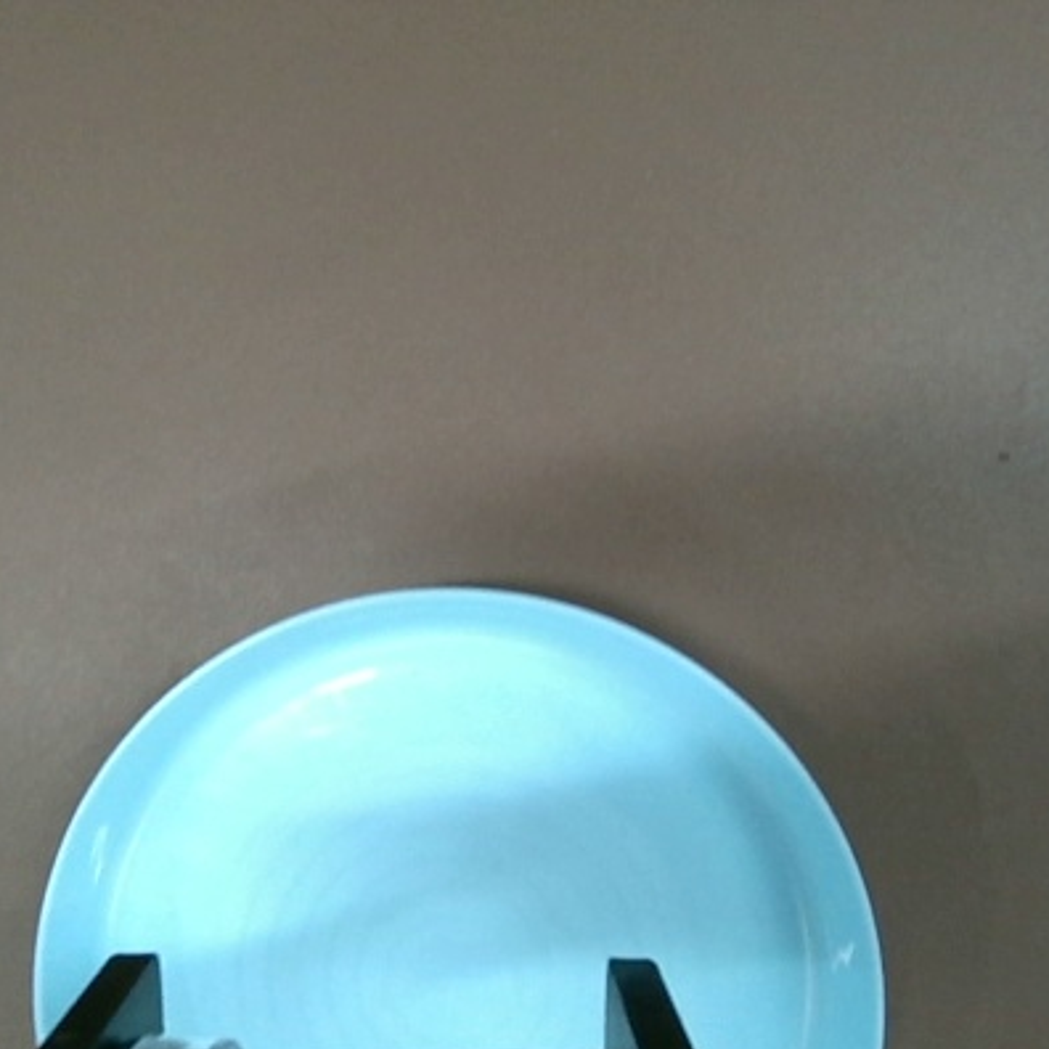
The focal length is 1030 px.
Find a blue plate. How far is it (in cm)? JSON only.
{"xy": [388, 833], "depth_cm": 23.4}
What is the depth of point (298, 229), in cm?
23.1
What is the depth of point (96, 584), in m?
0.239
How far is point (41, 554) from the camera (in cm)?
23.9
